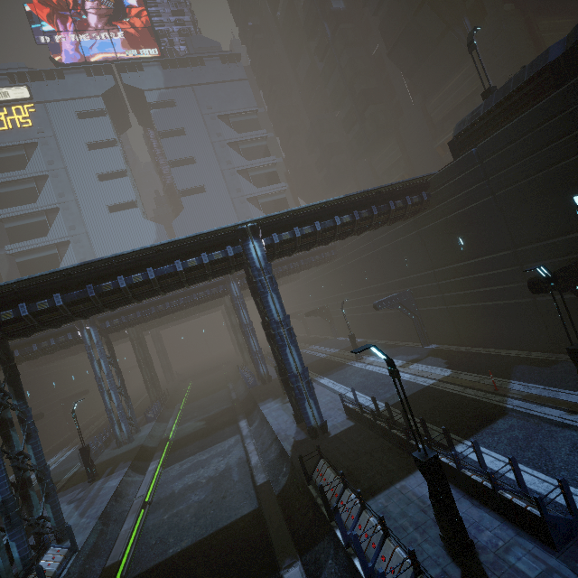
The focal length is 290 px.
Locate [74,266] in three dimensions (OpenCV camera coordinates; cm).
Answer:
(-971, -100, 1309)

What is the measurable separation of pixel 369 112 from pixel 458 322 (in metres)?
32.3

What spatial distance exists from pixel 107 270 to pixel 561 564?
17600 mm

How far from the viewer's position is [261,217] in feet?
50.4

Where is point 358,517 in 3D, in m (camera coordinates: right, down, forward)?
(2.09, 6.81, 8.63)

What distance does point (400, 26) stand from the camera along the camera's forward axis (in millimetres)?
30625

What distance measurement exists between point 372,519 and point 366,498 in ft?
6.57

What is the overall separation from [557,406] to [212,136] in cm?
6359

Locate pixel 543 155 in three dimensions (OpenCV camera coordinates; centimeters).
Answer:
(1158, -607, 1316)

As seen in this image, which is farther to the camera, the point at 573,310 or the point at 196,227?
the point at 196,227

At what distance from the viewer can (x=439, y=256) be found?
813 inches

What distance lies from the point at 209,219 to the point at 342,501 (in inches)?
2090

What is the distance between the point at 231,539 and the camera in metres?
11.9

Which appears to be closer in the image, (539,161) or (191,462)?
(539,161)

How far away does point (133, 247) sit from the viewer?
51.5 meters

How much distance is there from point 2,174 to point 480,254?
68.4 m

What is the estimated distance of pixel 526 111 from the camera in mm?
13586

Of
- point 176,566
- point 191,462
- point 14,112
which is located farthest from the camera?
point 14,112

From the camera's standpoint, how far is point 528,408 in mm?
11797

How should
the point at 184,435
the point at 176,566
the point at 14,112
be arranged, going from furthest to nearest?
the point at 14,112 > the point at 184,435 > the point at 176,566

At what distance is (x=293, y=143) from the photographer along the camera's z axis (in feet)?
202

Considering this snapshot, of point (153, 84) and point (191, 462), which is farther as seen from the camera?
point (153, 84)

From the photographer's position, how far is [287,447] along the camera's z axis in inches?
611
